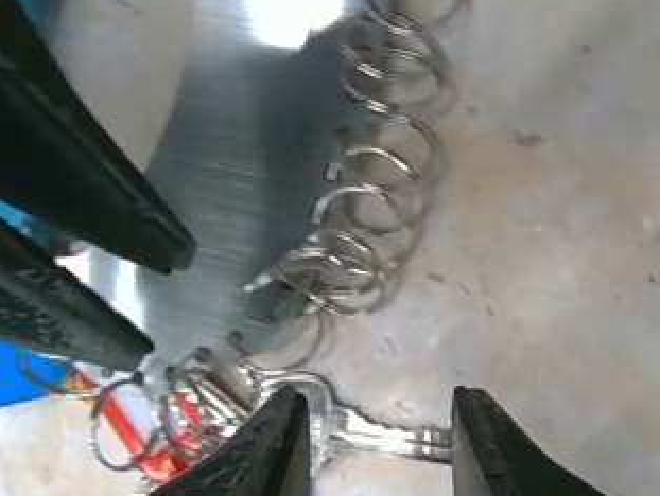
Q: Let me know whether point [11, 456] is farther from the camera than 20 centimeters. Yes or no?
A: yes
